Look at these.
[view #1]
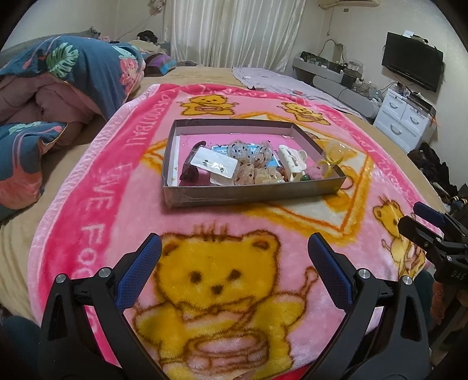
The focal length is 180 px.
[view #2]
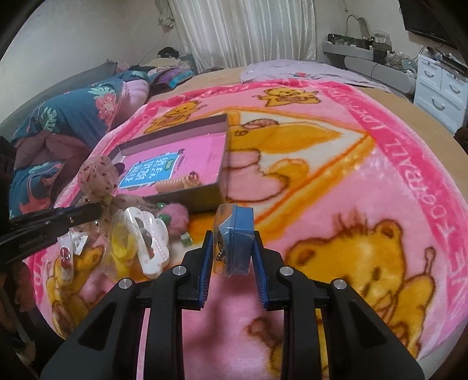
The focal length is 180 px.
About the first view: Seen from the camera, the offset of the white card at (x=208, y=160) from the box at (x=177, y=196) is 3 centimetres to the right, 5 centimetres up and 4 centimetres forward.
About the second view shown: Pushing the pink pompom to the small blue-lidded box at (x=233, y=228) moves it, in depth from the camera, closer
